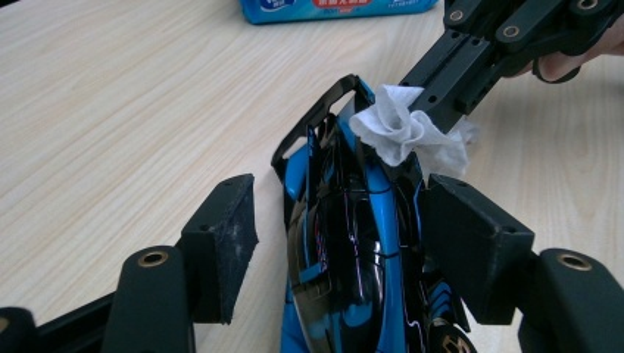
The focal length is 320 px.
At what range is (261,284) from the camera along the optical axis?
152 mm

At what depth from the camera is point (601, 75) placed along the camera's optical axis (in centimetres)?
26.5

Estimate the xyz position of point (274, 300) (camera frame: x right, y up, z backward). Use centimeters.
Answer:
(-1.7, -5.7, -14.7)

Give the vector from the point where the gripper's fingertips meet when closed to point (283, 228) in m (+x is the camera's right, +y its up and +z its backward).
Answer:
(-0.025, -0.020, -0.057)

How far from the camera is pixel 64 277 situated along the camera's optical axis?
152 mm

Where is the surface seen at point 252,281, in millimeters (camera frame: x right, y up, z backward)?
(-29, -50, -153)

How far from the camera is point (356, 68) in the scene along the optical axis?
266 millimetres

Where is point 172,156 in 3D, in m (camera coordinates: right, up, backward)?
(-0.088, 0.013, -0.202)

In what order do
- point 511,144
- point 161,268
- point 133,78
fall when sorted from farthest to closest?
1. point 133,78
2. point 511,144
3. point 161,268

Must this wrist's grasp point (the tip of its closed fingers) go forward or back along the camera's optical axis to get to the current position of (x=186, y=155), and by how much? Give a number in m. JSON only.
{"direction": "forward", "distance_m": 0.089}

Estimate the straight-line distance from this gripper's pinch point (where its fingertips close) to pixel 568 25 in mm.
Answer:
107

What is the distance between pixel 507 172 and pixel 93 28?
0.371 meters

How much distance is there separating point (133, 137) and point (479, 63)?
8.05 inches

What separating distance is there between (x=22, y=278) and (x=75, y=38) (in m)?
0.235

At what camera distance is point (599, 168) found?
0.661 ft

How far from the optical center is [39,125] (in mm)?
217

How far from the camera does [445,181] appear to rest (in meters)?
0.087

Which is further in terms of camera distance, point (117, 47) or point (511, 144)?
point (117, 47)

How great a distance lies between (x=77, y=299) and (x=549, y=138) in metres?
0.293

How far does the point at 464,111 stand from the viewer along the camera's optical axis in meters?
0.124

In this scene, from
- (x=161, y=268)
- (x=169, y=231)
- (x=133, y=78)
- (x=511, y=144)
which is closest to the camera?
(x=161, y=268)

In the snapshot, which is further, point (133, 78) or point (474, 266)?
point (133, 78)

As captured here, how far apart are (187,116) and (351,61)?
0.142 metres

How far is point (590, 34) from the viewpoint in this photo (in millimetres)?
117

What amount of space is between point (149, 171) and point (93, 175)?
3.3 cm

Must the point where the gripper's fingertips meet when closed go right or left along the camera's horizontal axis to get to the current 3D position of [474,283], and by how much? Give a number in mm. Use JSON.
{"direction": "right", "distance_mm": 27}

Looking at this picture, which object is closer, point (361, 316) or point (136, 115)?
point (361, 316)
